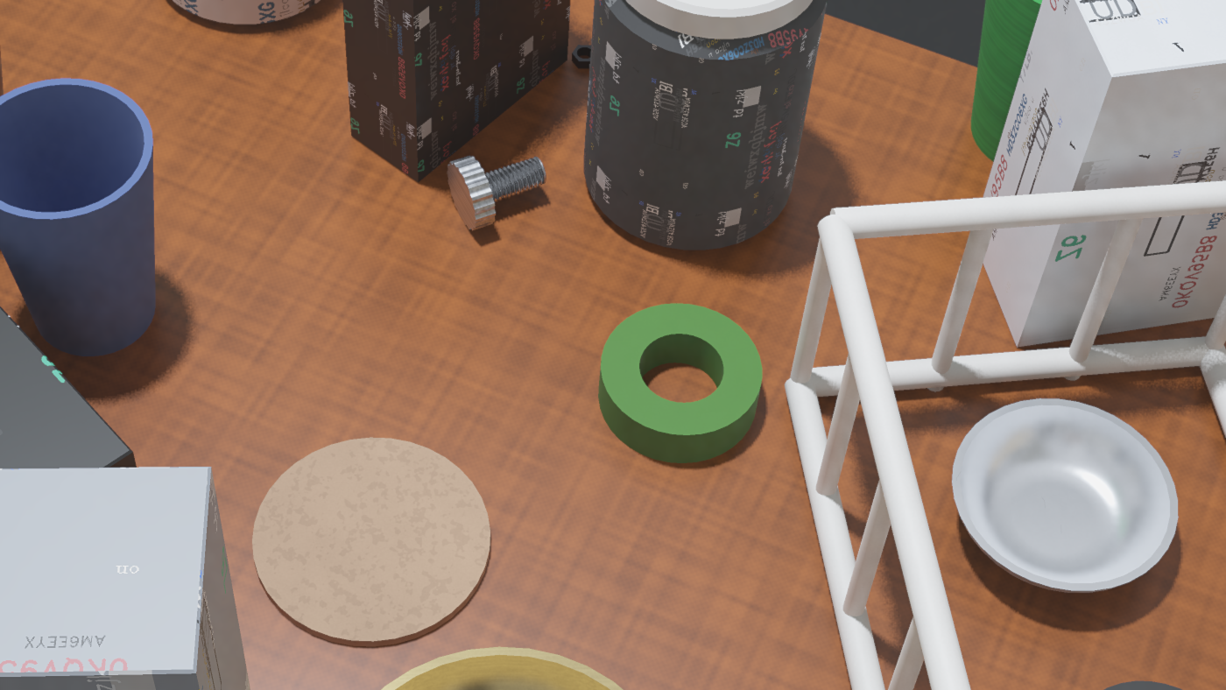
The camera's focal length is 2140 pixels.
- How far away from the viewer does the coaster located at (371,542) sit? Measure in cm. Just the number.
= 77.2
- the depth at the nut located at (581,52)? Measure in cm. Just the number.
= 92.4
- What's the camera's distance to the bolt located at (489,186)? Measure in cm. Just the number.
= 84.6
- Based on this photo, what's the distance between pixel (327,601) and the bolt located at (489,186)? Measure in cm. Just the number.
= 18.5
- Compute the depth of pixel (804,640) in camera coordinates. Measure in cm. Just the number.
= 76.2
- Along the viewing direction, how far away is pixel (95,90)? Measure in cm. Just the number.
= 77.3
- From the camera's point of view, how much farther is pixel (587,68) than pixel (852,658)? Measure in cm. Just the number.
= 17.4
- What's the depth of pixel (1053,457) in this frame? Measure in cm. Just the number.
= 80.8
